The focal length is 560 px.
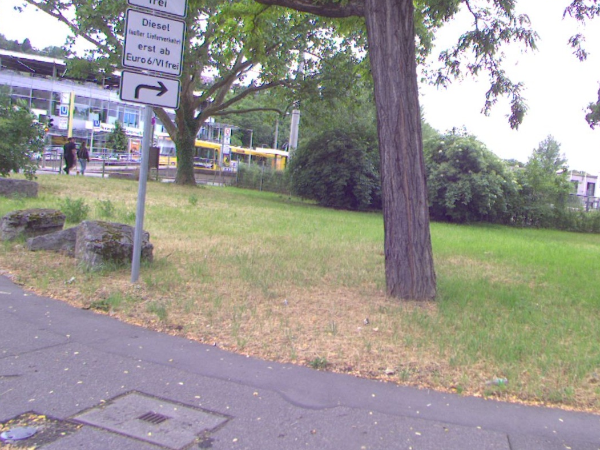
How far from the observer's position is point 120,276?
22.7ft

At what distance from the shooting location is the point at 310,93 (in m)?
23.5

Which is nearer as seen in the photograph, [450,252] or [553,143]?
[450,252]

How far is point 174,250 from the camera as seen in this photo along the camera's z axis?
30.3 feet

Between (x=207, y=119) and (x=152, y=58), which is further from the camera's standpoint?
(x=207, y=119)

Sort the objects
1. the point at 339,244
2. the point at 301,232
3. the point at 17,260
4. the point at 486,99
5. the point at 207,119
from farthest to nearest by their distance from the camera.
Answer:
the point at 207,119 > the point at 301,232 > the point at 339,244 > the point at 486,99 > the point at 17,260

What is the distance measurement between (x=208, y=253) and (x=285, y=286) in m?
2.27

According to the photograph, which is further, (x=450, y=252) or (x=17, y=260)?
(x=450, y=252)

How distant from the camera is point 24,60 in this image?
84.9m

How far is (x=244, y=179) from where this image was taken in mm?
37737

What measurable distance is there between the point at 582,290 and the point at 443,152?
1614cm

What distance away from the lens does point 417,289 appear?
257 inches

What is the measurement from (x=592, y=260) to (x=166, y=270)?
1003 cm

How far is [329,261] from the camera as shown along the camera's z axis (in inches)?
354

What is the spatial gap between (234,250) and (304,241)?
6.68 ft

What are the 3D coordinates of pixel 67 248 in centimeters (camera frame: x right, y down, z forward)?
(-307, 29, 828)

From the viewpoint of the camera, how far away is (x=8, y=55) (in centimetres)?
8073

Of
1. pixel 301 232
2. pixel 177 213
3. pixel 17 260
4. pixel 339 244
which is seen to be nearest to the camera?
pixel 17 260

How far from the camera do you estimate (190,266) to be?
7647 millimetres

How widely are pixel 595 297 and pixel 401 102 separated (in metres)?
4.07

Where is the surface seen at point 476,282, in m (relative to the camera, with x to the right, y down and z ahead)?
(2.57, 0.82, 7.95)

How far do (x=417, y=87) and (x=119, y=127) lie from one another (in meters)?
72.3

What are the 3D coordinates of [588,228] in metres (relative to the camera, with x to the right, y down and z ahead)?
(15.60, 0.23, 28.52)
